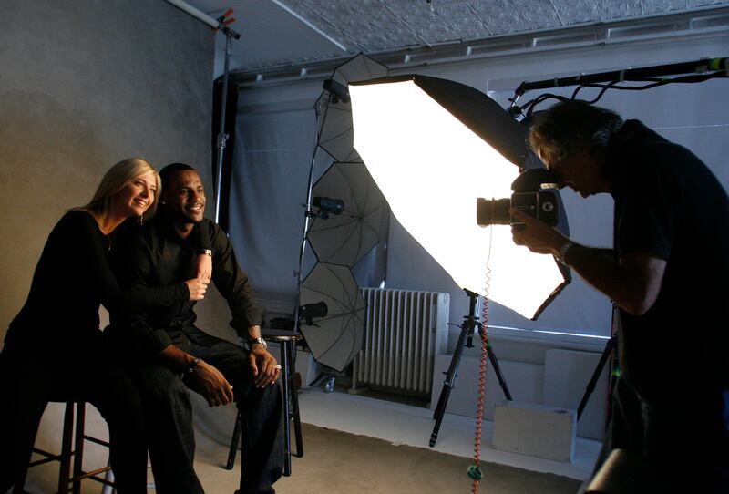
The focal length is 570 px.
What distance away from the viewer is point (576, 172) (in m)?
1.21

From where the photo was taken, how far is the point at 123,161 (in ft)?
6.28

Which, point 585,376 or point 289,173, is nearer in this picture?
point 585,376

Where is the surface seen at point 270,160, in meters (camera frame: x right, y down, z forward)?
(-0.80, -0.73, 4.80)

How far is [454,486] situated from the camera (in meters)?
2.41

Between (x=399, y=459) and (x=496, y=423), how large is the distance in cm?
60

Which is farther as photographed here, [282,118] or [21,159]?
[282,118]

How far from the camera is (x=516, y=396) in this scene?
11.6 feet

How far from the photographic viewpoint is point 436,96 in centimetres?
106

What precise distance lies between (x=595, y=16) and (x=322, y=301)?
7.90 feet

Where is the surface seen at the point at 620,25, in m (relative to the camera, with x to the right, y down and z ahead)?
(1.51, -1.31, 3.36)

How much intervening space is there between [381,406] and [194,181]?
7.21 ft

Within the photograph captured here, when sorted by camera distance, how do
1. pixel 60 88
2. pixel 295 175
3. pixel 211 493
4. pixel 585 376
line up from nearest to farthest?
pixel 211 493 < pixel 60 88 < pixel 585 376 < pixel 295 175

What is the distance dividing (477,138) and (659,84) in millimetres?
564

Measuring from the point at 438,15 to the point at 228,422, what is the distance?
103 inches

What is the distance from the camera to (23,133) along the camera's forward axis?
8.07ft

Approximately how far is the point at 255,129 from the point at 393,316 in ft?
6.88

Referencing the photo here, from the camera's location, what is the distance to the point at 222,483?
228 cm

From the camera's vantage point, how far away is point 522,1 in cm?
317

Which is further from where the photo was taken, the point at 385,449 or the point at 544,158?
the point at 385,449

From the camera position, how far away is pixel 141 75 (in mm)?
3070

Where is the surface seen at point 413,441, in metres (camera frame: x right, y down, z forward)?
(0.26, 1.03, 3.02)

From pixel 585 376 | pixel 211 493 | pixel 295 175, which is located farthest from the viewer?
pixel 295 175
